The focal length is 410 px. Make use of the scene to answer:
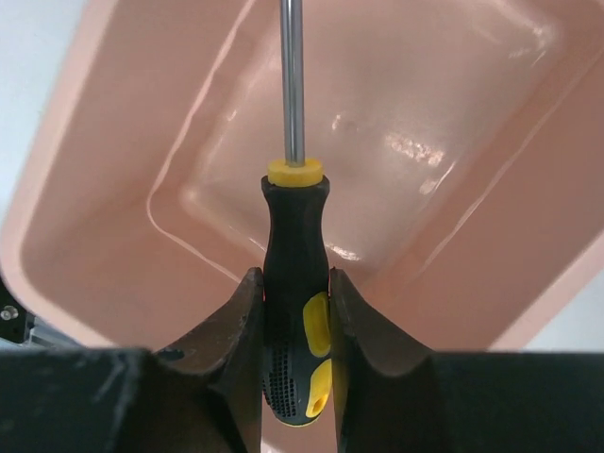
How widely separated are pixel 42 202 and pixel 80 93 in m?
0.053

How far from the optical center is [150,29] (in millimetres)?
171

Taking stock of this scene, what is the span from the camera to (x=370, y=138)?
0.288 meters

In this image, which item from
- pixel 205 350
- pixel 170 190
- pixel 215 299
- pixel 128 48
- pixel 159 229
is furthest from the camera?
pixel 170 190

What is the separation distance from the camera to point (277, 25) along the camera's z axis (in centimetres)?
27.3

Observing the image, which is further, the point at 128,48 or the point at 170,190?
the point at 170,190

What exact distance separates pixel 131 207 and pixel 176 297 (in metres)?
0.068

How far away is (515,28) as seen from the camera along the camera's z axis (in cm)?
25.5

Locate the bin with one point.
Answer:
[489, 226]

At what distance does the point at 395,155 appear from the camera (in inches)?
11.32

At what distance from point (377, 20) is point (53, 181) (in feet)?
0.706

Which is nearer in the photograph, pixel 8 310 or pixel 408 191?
pixel 408 191

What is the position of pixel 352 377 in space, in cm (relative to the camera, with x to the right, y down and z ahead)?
(1.0, 2.9, 7.7)

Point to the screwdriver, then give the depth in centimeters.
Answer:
(293, 244), 12.9 centimeters

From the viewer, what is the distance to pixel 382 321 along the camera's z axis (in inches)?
3.74

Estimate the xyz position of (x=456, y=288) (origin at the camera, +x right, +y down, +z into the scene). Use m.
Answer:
(0.085, 0.034, 0.222)

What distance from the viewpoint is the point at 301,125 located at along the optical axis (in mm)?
130

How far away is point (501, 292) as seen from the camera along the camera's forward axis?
181mm

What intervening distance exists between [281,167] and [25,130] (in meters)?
0.298
